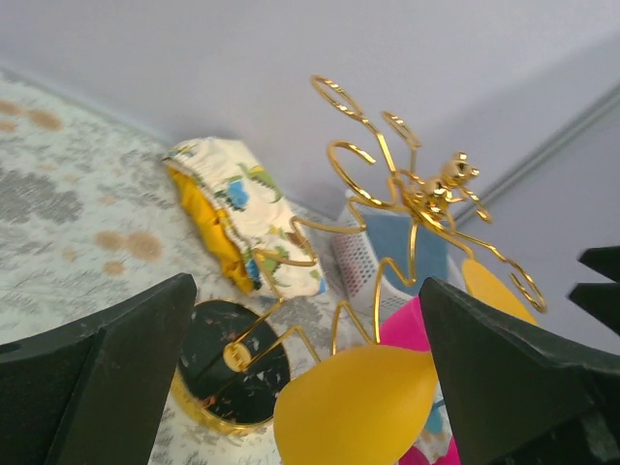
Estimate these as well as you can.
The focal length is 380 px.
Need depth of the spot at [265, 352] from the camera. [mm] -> 449 mm, roughly.
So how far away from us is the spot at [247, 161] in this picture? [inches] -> The depth is 25.9 in.
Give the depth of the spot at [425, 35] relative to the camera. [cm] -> The spot at [425, 35] sits about 62.5 cm away.
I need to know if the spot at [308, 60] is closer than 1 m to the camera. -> Yes.
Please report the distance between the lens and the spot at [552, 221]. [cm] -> Depth: 85.9 cm.
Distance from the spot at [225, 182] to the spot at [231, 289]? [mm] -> Roughly 162 mm in a straight line.
